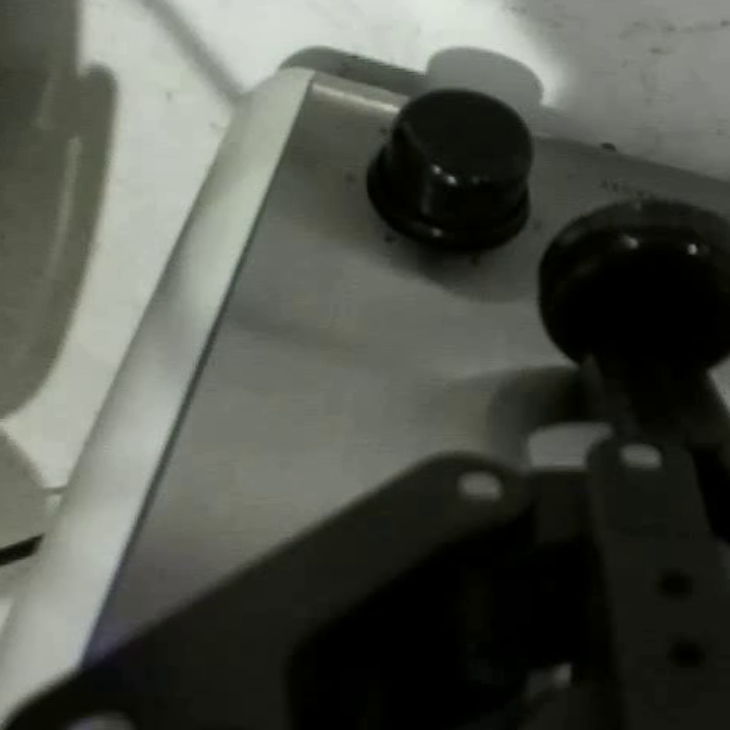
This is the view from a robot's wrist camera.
Tell me the width of the black dial at <449, 172> in the real world. [mm] A rough figure will do. Answer in JSON.

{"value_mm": 28}

The black dial at <449, 172> is how far from the camera, in mm? A rough figure will do. Answer in JSON.

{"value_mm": 192}

